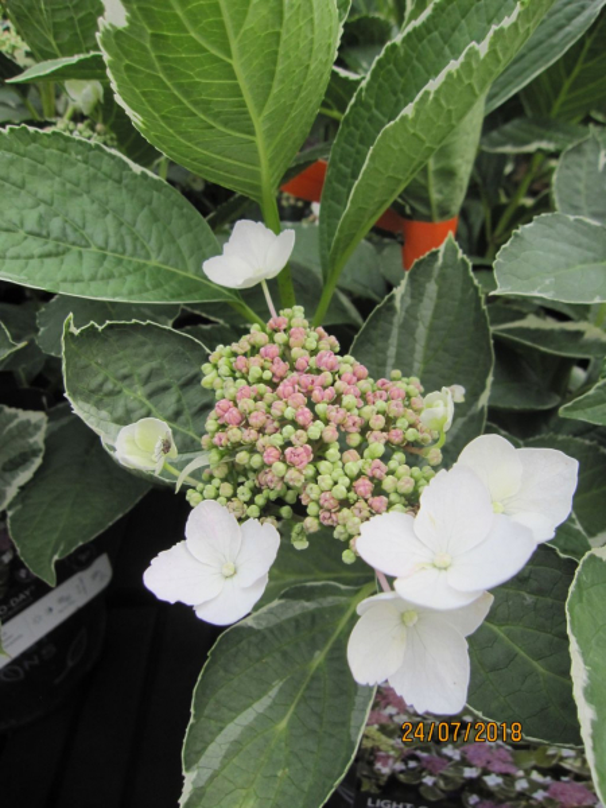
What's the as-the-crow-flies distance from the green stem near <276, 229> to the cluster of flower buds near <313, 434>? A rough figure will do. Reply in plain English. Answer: Straight line: 9 centimetres.
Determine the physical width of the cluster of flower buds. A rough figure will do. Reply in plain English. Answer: My estimate is 7 centimetres.
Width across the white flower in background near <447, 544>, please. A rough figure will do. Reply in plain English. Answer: Roughly 4 centimetres.
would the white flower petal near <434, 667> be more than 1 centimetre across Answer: Yes
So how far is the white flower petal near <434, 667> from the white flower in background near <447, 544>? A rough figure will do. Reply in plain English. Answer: Around 3 centimetres, point to point.
